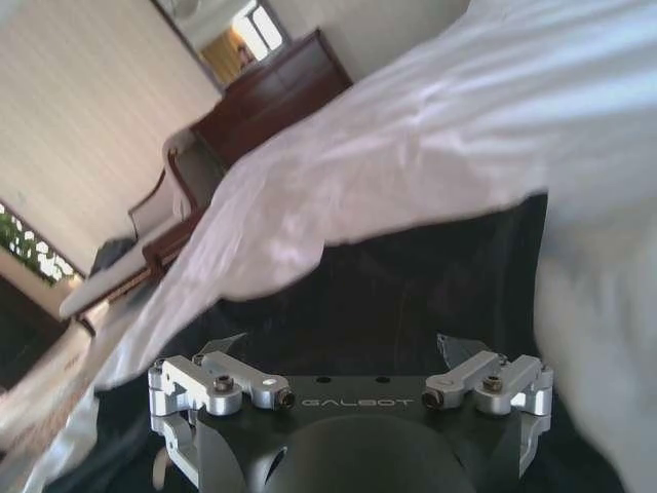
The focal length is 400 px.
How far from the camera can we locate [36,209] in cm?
371.3

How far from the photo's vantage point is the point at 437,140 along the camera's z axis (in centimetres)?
54.4

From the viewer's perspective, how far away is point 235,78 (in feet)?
10.361

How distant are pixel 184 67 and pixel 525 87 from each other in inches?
127.58

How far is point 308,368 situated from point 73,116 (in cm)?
385.8

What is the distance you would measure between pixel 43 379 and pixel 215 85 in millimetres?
2832

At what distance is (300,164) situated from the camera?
93.2 cm

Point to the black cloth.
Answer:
(411, 276)

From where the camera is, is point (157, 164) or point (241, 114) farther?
point (157, 164)

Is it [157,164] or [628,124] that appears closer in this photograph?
[628,124]

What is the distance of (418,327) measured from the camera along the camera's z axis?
297mm

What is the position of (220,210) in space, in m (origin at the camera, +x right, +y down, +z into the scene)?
(-0.297, -0.113, 1.144)

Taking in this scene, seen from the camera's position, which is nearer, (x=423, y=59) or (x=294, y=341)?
(x=294, y=341)

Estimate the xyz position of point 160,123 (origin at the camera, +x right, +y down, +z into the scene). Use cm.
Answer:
(-137.8, -106.0, 336.2)

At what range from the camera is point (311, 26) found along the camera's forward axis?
118.54 inches

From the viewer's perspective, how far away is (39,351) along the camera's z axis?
4.108 meters

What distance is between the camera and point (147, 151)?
11.384 ft

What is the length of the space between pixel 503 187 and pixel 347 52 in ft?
10.084
